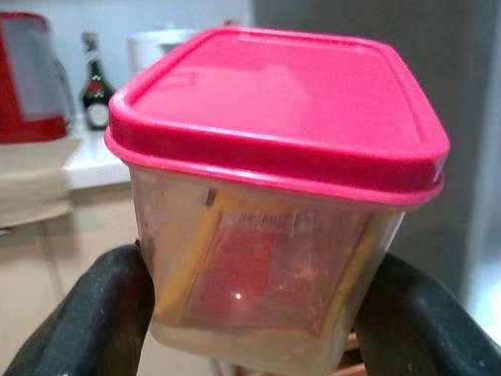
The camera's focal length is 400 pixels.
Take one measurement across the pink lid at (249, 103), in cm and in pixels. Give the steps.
Real span ≈ 6.1 cm
Edge pixels: (126, 86), (443, 131)
Span in pixels = √((443 - 126)² + (131 - 86)²) = 320 px
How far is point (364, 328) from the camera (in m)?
0.10
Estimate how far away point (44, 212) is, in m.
0.62
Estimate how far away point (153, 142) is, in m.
0.07
